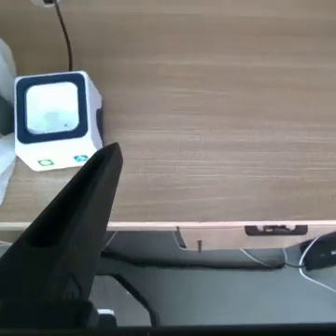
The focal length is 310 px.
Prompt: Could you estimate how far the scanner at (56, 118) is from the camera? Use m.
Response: 0.407

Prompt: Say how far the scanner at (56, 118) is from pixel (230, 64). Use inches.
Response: 11.1

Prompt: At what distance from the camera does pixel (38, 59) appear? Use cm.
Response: 51.4

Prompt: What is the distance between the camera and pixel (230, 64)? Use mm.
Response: 494

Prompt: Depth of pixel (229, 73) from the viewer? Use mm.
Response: 488

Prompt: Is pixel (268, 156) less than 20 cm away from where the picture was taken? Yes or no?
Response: No.

